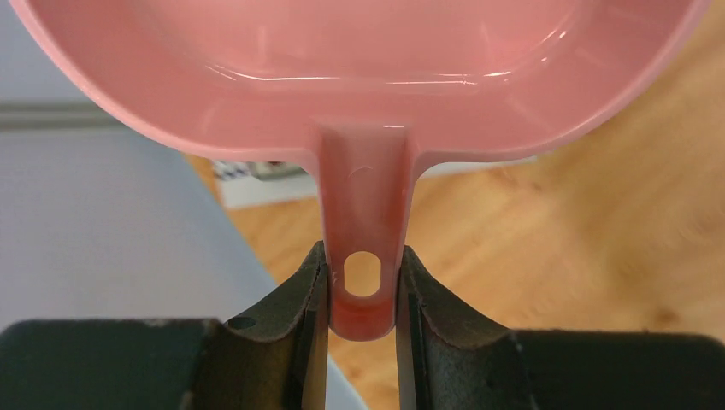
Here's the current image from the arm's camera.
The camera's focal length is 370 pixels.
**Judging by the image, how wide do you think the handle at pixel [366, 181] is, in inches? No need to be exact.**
1 in

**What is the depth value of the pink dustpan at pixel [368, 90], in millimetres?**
109 mm

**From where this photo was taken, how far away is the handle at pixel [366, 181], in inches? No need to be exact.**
4 in

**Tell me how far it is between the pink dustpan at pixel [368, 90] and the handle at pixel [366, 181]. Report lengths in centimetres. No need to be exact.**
3 cm

